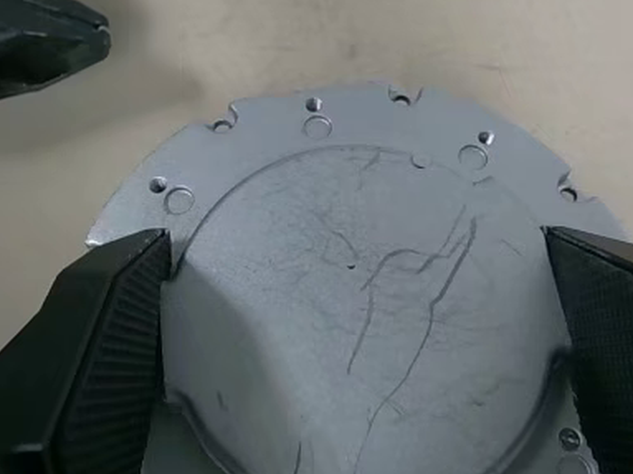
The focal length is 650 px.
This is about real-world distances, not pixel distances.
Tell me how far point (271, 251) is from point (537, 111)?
8.9cm

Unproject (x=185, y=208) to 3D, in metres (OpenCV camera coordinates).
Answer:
(-0.020, -0.004, 0.101)

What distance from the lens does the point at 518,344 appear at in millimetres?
92

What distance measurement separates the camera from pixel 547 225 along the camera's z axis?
10.1 cm

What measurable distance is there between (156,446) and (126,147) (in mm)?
83

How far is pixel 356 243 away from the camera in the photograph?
3.78 inches

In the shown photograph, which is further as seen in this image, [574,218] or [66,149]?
[66,149]

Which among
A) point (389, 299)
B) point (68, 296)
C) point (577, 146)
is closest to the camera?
point (68, 296)

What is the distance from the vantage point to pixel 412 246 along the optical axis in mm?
96

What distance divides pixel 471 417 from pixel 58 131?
114mm

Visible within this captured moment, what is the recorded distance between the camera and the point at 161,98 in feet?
0.51

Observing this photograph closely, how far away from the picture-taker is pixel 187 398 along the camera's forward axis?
8.8 cm

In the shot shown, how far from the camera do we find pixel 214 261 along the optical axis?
0.10 m

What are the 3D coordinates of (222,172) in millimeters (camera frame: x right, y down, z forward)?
(-15, -10, 103)

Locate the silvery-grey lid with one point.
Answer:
(354, 324)

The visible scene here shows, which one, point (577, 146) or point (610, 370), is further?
point (577, 146)

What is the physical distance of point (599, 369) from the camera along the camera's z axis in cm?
8.5
